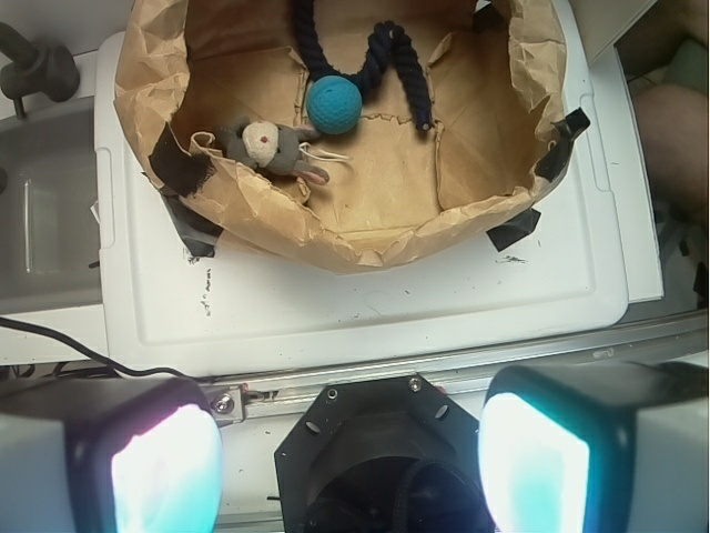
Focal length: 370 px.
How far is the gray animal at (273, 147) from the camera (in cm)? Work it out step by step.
Physical size ≈ 3.5 cm
Endpoints: (268, 170), (280, 124)
Size in the image = √((280 - 268)² + (170 - 124)²) = 48 px
Depth = focal length × physical size / size in the image = 370 × 3.5 / 48 = 27.0 cm
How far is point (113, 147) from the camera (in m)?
0.296
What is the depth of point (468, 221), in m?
0.160
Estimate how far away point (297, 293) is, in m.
0.282
